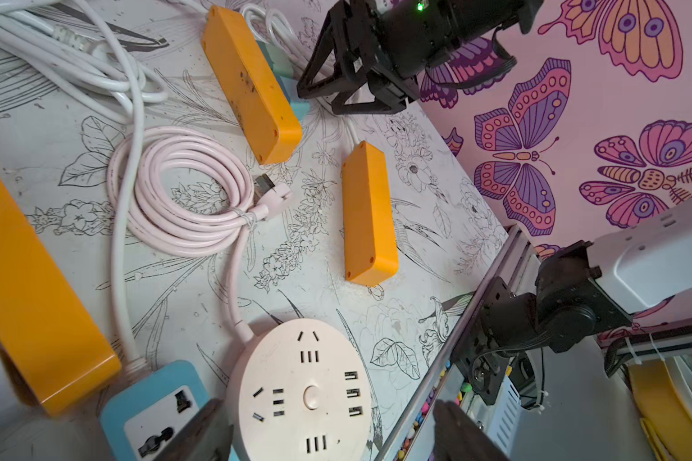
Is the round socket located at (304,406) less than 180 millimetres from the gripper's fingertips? Yep
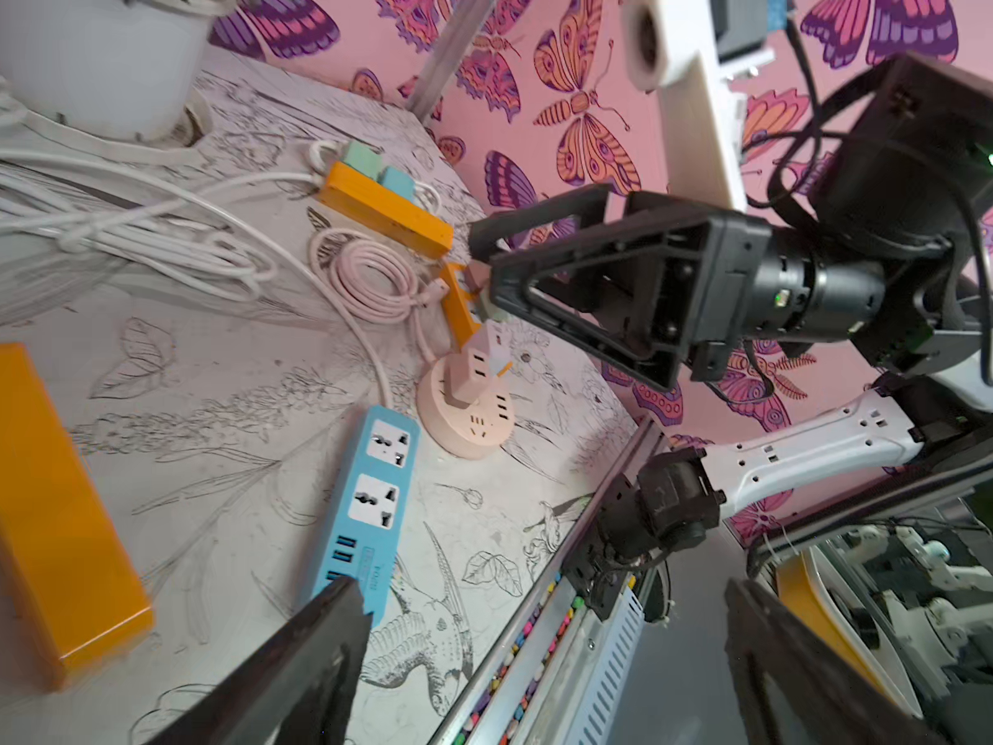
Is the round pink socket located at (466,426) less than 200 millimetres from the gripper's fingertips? Nope
